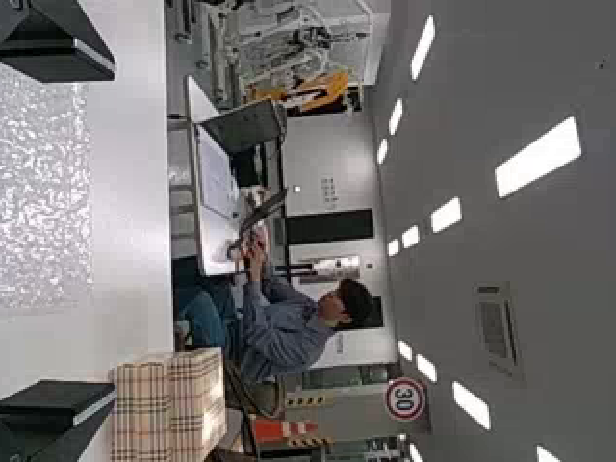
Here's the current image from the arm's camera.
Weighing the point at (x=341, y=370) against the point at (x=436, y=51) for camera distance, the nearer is the point at (x=436, y=51).
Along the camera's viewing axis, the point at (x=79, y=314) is 0.39 metres out.
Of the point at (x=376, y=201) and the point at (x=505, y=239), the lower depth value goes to the point at (x=505, y=239).
